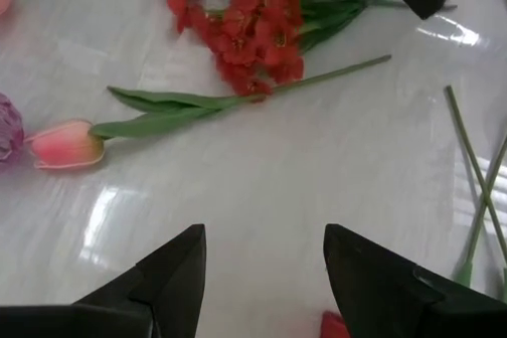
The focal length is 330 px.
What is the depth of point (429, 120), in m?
0.322
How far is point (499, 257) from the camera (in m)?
0.300
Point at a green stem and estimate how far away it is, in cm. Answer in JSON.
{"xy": [450, 90], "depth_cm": 33.8}
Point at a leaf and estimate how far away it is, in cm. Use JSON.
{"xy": [157, 124], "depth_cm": 24.4}
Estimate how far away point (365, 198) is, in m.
0.283
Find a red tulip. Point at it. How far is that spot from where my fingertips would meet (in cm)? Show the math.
Where the fingertips would meet: at (265, 241), depth ≈ 11.0 cm
Red tulip: at (65, 149), depth ≈ 21.0 cm
Ahead = object depth - fingertip depth = 21.0 - 11.0 = 10.0 cm
Right of the fingertips ≈ -12.0 cm
Down from the fingertips ≈ -4.2 cm
Total distance = √(ahead² + right² + down²) = √(10.0² + (-12.0)² + (-4.2)²) = 16.2 cm
